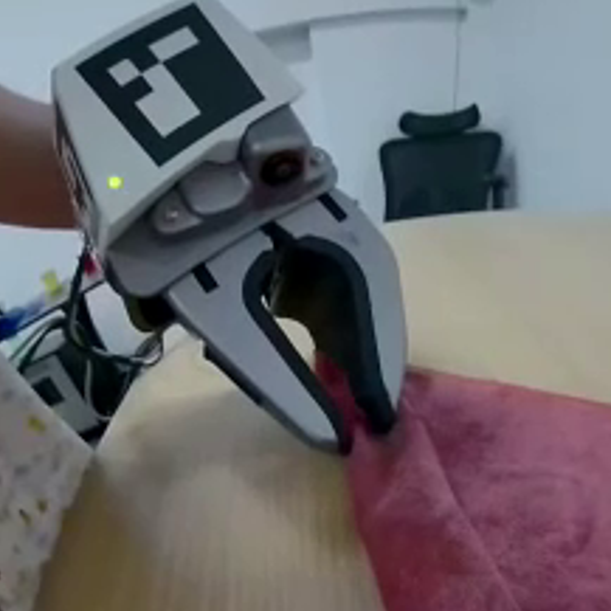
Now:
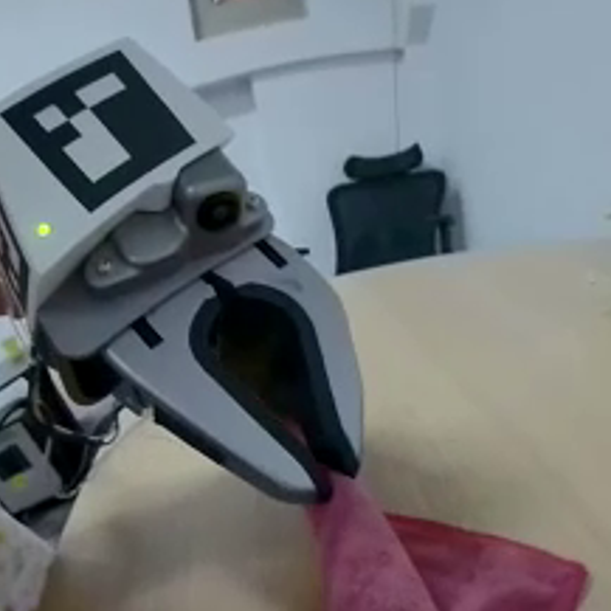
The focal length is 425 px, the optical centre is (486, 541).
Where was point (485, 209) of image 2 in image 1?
[539, 174]
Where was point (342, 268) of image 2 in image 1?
[390, 216]
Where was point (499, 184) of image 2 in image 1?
[557, 148]
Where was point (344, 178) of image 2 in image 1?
[399, 133]
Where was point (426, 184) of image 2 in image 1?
[481, 145]
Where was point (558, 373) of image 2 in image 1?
out of view
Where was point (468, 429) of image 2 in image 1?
[525, 376]
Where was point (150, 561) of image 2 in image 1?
[188, 484]
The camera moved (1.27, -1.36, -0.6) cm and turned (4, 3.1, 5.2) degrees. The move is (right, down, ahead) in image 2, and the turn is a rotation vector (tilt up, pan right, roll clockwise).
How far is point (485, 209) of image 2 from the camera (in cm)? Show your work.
In image 1: (539, 174)
Lens distortion: too large to triangulate
Depth by eye ≈ 141.2 cm
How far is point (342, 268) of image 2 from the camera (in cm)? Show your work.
In image 1: (390, 216)
Lens distortion: too large to triangulate
Depth by eye ≈ 159.2 cm
